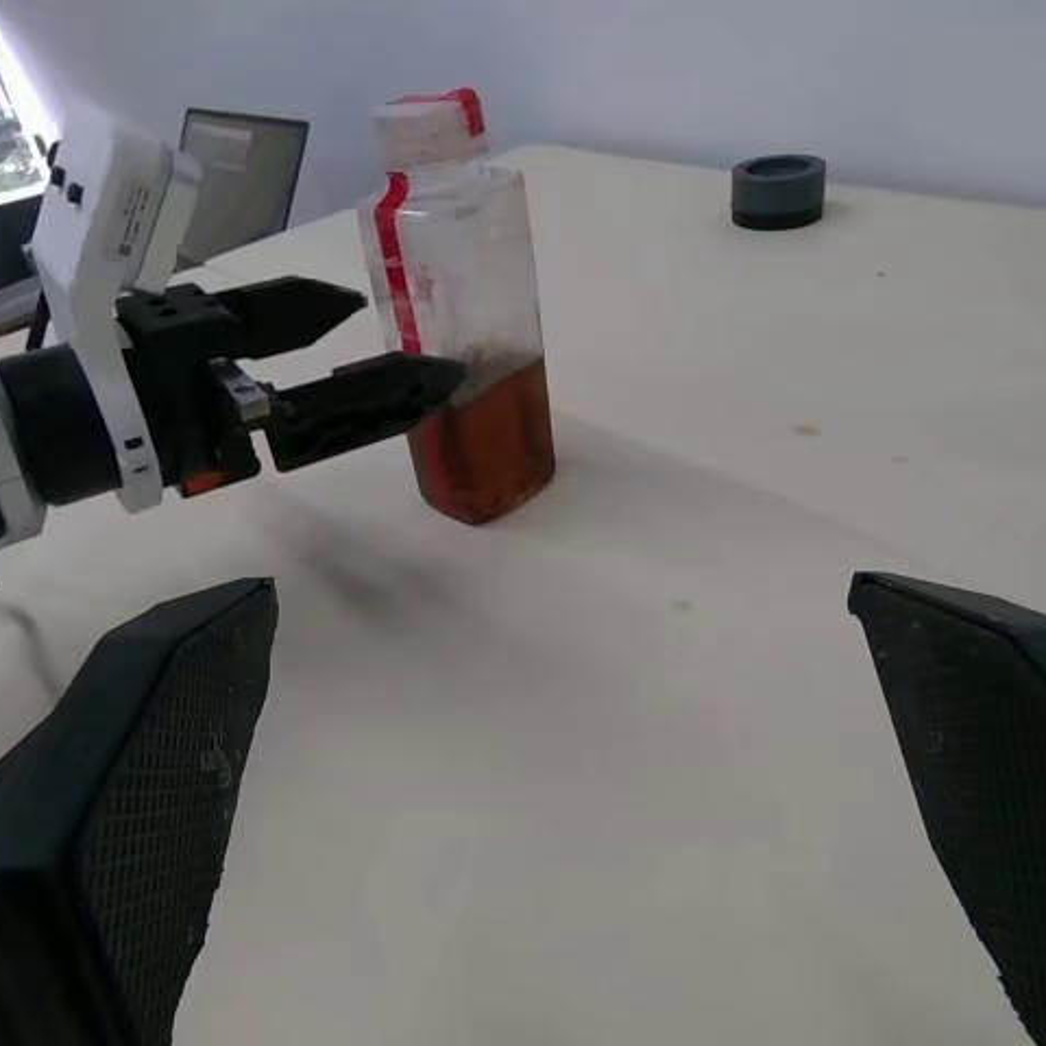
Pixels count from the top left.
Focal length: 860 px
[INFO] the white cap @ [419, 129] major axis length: 3.7 centimeters
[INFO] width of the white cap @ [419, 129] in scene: 2.2 centimeters
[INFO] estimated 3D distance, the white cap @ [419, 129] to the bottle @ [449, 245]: 3.9 centimeters
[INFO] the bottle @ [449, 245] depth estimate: 29.9 centimeters
